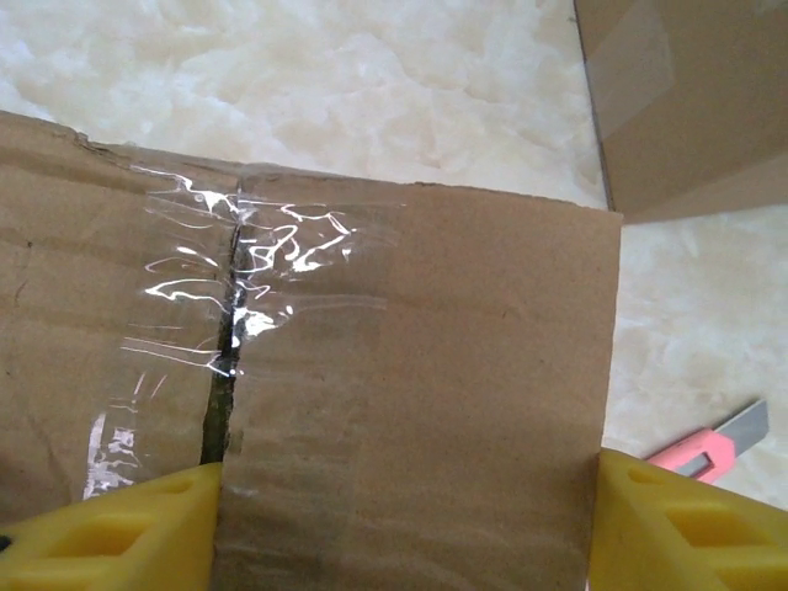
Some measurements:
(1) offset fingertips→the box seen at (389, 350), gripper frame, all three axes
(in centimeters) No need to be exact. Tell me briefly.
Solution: 0 centimeters left, 3 centimeters up and 0 centimeters forward, gripper frame.
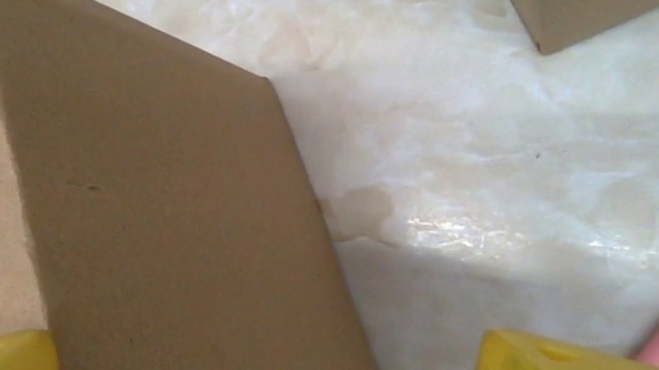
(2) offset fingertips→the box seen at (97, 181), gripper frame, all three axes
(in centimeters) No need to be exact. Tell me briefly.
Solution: 4 centimeters left, 2 centimeters up and 4 centimeters forward, gripper frame.
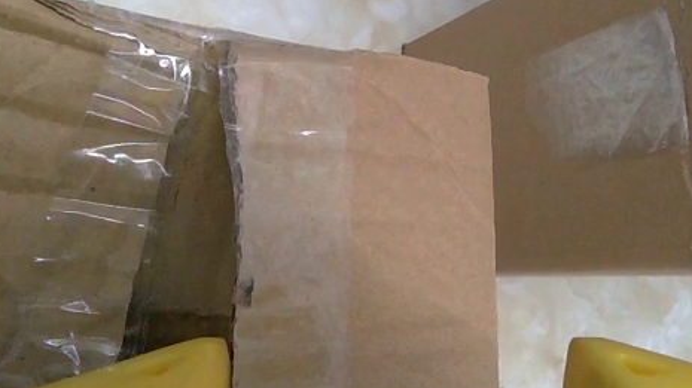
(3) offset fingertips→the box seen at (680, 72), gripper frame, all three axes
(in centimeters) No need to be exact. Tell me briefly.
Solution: 9 centimeters right, 1 centimeter up and 12 centimeters forward, gripper frame.
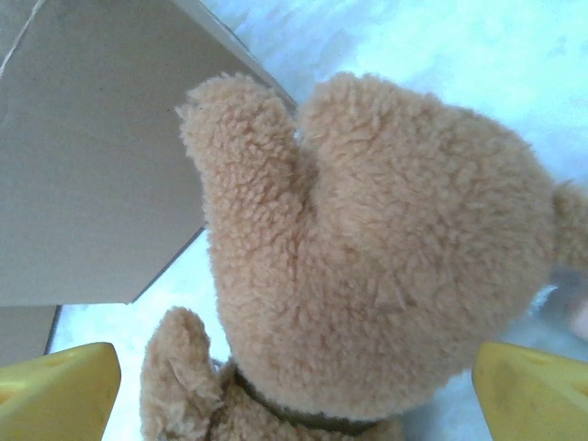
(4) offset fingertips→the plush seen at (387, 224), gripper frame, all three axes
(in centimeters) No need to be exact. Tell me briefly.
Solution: 3 centimeters right, 2 centimeters up and 3 centimeters forward, gripper frame.
